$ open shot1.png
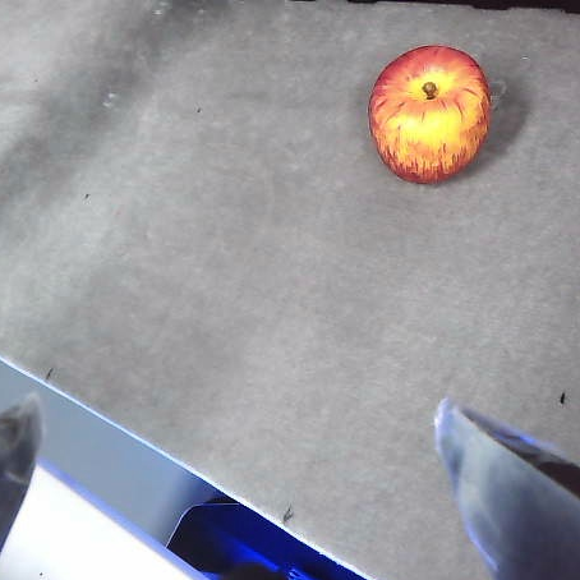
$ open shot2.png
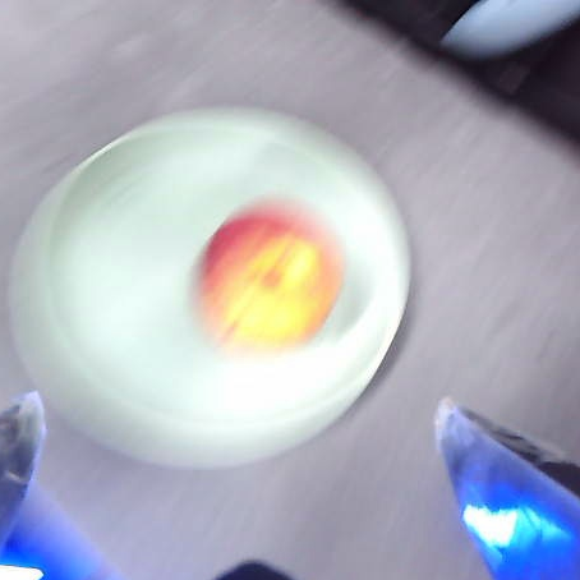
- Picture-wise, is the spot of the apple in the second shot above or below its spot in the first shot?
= below
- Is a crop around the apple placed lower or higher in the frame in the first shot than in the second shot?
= higher
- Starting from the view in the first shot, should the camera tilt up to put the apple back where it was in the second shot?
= yes
